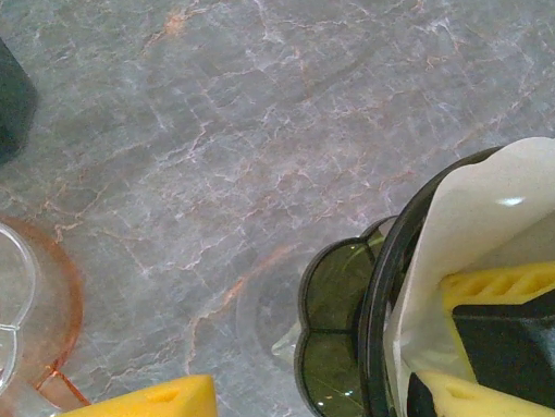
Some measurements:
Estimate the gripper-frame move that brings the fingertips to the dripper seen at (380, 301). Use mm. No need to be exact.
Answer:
15 to the right; 20 up; 7 forward
